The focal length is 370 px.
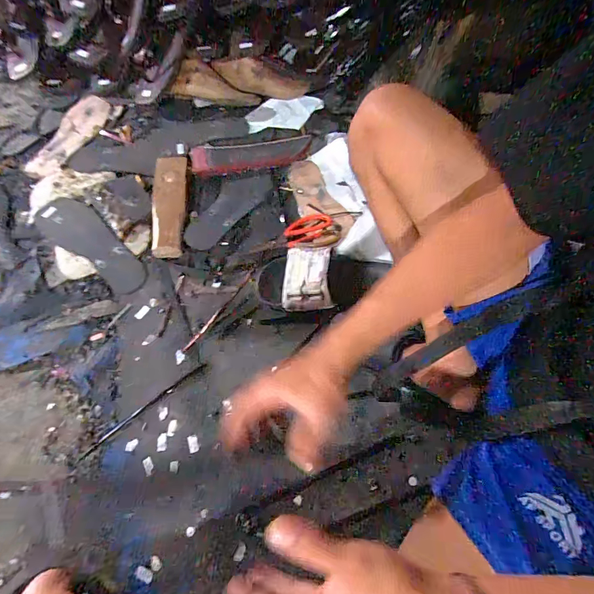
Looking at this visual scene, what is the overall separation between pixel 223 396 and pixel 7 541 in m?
0.35

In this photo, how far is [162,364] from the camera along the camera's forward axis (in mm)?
604

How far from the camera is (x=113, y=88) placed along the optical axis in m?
0.81

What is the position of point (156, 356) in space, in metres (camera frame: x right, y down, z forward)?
(-0.234, 0.100, 0.609)

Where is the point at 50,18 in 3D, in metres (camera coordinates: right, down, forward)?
(-0.516, -0.585, 0.768)

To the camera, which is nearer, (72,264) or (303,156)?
(72,264)

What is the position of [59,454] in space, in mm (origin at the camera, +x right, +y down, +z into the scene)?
(-370, 245, 571)

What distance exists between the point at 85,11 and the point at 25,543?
3.162 feet

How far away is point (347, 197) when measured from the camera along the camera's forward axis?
72.3 centimetres

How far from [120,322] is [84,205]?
0.25 meters

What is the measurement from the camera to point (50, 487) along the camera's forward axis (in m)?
0.55

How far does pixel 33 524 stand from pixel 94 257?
1.374ft

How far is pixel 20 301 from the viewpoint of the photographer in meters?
0.64

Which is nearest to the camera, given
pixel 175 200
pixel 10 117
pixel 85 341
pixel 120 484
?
pixel 120 484

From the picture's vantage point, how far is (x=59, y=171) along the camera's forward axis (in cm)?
74.0

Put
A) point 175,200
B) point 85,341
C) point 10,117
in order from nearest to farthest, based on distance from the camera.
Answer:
point 85,341, point 175,200, point 10,117

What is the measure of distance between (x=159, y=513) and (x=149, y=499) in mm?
25

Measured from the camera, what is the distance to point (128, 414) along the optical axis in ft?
1.91

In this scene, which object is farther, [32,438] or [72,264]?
[72,264]

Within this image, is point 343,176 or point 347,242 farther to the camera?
point 343,176

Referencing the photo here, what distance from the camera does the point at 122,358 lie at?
2.005ft

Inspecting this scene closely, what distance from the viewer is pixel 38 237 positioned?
2.214 ft

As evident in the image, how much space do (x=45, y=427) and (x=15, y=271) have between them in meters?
0.28
